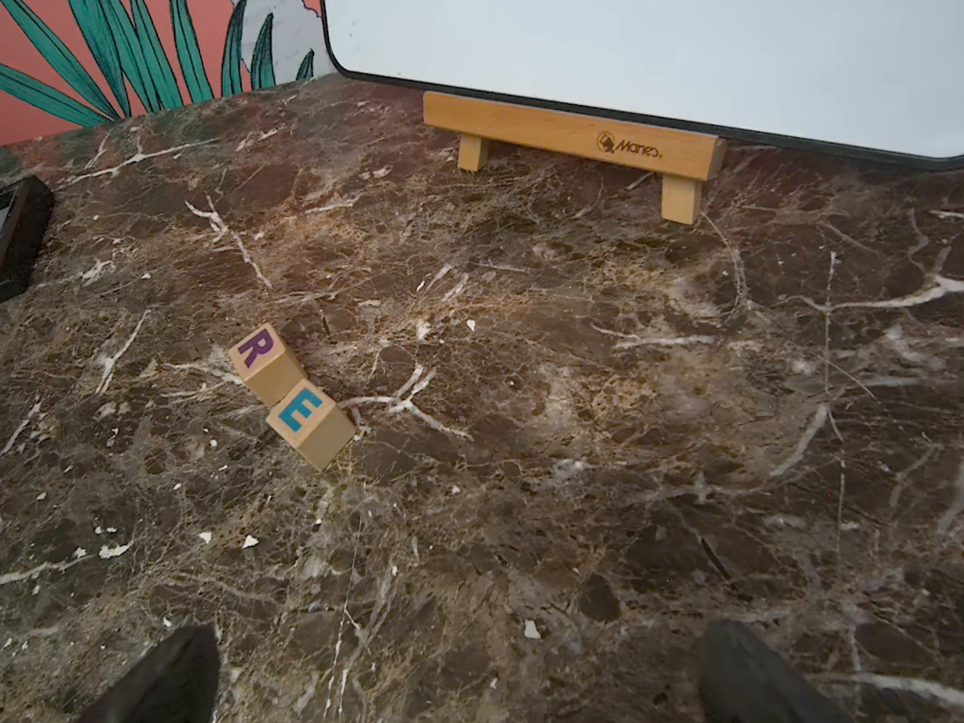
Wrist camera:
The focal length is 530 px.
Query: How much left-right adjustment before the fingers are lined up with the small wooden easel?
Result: right: 12.0 cm
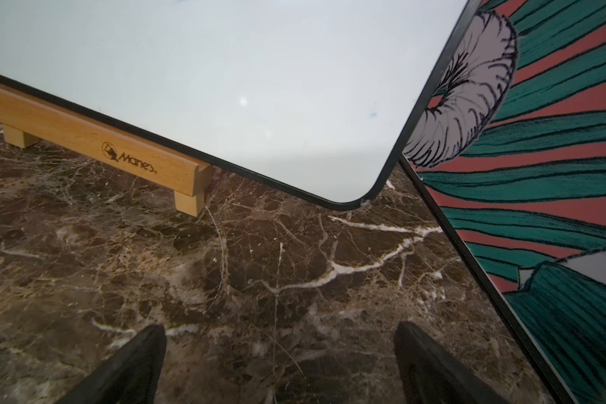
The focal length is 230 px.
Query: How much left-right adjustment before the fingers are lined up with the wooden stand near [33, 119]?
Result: left: 16.1 cm
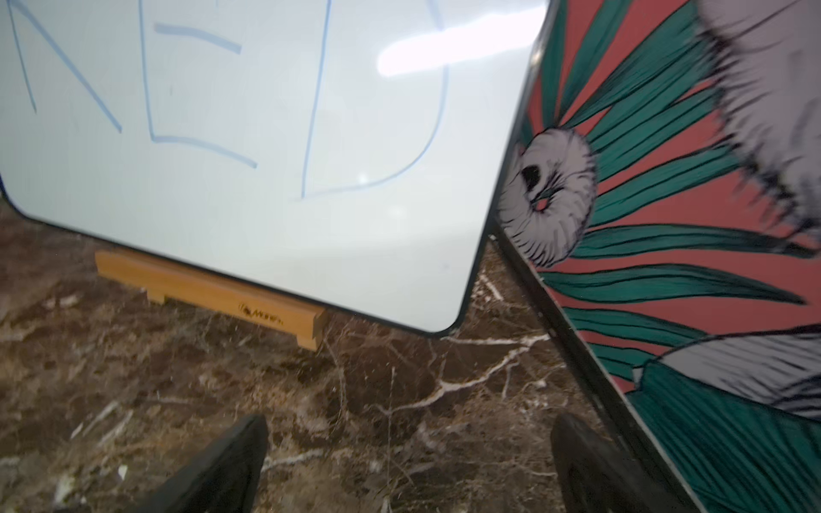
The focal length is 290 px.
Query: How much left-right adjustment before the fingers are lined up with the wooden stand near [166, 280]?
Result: left: 20.3 cm
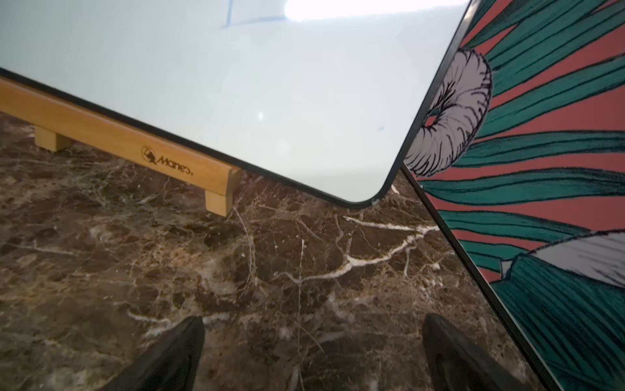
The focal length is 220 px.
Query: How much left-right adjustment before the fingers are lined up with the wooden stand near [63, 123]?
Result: left: 17.5 cm
